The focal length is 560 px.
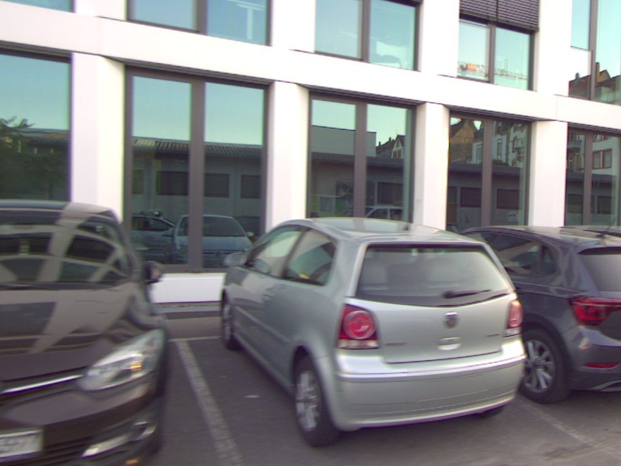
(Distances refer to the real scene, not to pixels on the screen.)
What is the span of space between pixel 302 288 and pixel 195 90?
5660 mm

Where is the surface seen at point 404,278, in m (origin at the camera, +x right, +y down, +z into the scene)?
(0.63, 0.29, 3.65)

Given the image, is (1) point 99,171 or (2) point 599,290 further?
(1) point 99,171

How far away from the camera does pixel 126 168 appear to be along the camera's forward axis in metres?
8.51

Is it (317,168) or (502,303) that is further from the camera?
(317,168)

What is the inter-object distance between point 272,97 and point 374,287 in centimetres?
572

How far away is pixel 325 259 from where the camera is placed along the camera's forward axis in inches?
148

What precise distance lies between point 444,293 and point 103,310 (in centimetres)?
208

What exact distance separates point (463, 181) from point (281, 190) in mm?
21165

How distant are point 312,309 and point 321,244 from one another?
0.83 m

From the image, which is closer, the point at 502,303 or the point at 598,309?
the point at 502,303

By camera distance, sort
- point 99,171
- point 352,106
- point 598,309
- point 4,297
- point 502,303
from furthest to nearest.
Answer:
point 352,106 > point 99,171 > point 598,309 > point 502,303 > point 4,297

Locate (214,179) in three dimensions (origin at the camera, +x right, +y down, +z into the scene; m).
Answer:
(-4.17, -2.28, 25.68)

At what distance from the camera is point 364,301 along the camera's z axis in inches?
136

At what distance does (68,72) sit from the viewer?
7841mm

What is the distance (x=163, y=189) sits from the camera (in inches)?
988

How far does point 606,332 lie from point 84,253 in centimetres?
443

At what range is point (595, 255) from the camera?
4452mm

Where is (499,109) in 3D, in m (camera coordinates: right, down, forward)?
(3.58, -2.25, 10.15)

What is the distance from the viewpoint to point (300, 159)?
29.9 feet

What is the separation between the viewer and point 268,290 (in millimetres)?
4553

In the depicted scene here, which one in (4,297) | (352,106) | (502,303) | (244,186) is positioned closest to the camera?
(4,297)

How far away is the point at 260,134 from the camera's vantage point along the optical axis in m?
9.01
